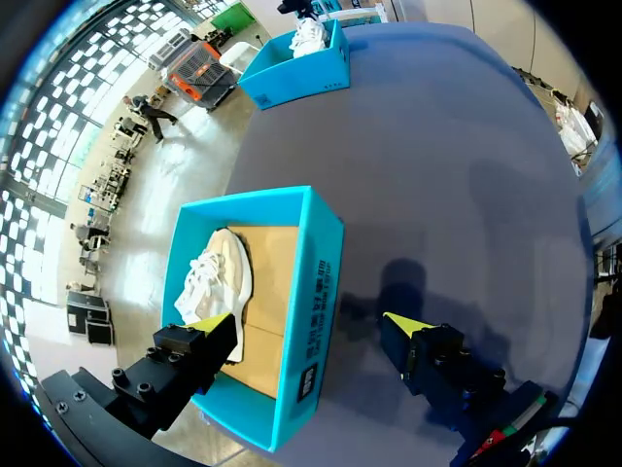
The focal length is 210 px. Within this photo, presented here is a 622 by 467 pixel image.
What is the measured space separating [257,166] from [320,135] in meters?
0.18

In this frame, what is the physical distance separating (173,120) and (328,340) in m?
5.52

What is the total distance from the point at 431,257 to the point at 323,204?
0.624 ft

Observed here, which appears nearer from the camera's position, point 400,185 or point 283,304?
point 400,185

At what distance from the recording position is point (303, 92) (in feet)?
1.62

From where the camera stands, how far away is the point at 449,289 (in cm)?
25.9

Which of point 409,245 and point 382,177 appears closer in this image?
point 409,245

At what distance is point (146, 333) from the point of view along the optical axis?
1957mm

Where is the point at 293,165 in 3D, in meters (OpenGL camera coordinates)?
(-0.035, 0.164, -0.447)

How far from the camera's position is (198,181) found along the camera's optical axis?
6.777 feet

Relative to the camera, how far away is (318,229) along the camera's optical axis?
261 mm

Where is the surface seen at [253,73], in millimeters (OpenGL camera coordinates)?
(-186, 545, -500)

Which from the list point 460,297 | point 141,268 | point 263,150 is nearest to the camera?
point 460,297

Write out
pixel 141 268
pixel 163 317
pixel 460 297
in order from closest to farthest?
pixel 460 297 → pixel 163 317 → pixel 141 268

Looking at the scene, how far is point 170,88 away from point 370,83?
330.9 centimetres

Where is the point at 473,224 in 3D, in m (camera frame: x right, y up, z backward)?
(0.275, 0.024, -0.263)

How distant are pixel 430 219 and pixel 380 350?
0.23 m

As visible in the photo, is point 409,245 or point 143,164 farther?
point 143,164

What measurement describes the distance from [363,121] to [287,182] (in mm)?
229

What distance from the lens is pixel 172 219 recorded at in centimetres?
213.3

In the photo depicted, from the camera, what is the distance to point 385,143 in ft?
1.21

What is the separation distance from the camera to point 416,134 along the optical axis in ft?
1.13

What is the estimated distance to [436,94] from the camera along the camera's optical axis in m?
0.34
